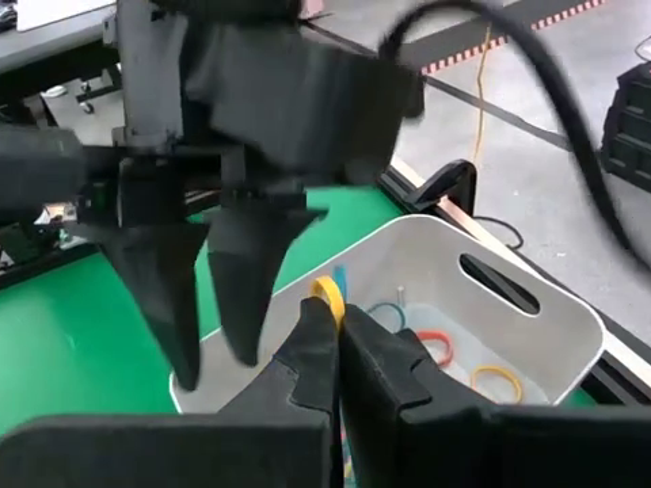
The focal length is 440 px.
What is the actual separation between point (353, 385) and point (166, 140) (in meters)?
0.107

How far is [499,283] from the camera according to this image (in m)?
0.323

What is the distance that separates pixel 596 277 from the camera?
4.611ft

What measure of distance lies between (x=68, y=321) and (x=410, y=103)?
14.77 inches

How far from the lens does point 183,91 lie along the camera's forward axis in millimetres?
144

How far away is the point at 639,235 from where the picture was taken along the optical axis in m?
1.501

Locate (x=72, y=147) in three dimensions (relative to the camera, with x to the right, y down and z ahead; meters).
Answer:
(-0.068, -0.026, 0.111)

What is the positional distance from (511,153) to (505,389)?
187.0 cm

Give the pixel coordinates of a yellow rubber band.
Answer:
(324,289)

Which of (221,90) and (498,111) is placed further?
(498,111)

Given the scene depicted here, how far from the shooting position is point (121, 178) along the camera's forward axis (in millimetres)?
135

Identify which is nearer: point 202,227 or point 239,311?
point 202,227

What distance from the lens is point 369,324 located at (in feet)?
0.302

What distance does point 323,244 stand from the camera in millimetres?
412

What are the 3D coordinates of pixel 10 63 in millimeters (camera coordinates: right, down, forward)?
(-462, -265, 600)

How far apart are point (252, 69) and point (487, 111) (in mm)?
2373

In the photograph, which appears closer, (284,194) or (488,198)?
(284,194)

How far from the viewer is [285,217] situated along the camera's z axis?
183 mm
